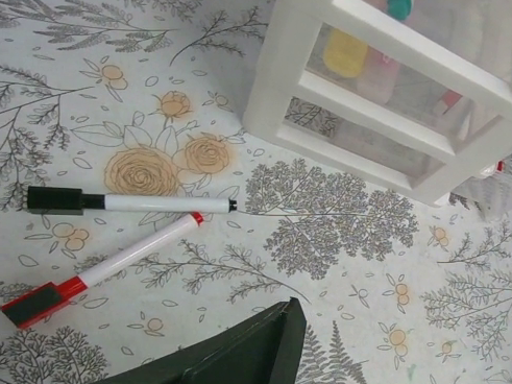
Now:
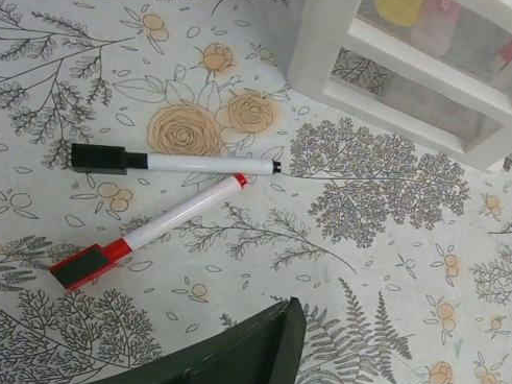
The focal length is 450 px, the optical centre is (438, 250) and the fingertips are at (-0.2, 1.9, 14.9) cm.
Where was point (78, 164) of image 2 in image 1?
[34, 206]
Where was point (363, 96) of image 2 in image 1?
[315, 138]
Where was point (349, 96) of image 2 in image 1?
[302, 139]
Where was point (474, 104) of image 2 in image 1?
[417, 145]
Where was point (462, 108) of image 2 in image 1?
[407, 148]
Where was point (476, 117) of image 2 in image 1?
[421, 156]
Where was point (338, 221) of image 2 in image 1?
[293, 255]
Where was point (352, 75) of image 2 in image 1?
[305, 119]
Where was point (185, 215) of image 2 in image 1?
[141, 252]
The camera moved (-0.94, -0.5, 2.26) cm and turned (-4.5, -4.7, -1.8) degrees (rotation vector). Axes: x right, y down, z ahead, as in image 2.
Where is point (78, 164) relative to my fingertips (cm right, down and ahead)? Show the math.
In image 1: (34, 206)
Lens distortion: small
With the camera's turn undone = (34, 206) rotated by (4.5, 4.7, 1.8) degrees = (94, 163)
Parallax in x = 94 - 78 = 16 px
Pixels from centre = 94 - 438 = -344 px
Depth = (focal length * move right - pixels from centre * move ahead) / parallax = (450 * (-0.94) - (-344) * 2.26) / 16 = (-423 - (-777.44)) / 16 = 354.44 / 16 = 22.2 cm
Right of the camera ≈ -18.0 cm
Down from the camera ≈ -4.3 cm
From the fingertips = (right, down, depth) - fingertips = (-18.0, -4.3, 22.2) - (-0.2, 1.9, 14.9) = (-17.8, -6.2, 7.3) cm
Would closing now pinch that exact spot? no
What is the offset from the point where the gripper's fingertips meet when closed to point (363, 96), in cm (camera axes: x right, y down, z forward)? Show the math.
In image 1: (315, 138)
Lens distortion: small
With the camera's turn undone = (315, 138) rotated by (4.5, 4.7, 1.8) degrees = (356, 99)
Parallax in x = 356 - 363 = -7 px, too small to triangulate
Depth by eye ≈ 31.0 cm
Right of the camera = (x - centre x) * depth / focal length = (363 - 438) * 31.0 / 450 = -5.2 cm
Down from the camera = (y - centre y) * depth / focal length = (96 - 250) * 31.0 / 450 = -10.6 cm
From the fingertips = (right, down, depth) - fingertips = (-5.2, -10.6, 31.0) - (-0.2, 1.9, 14.9) = (-5.0, -12.5, 16.1) cm
Would closing now pinch that exact spot? no
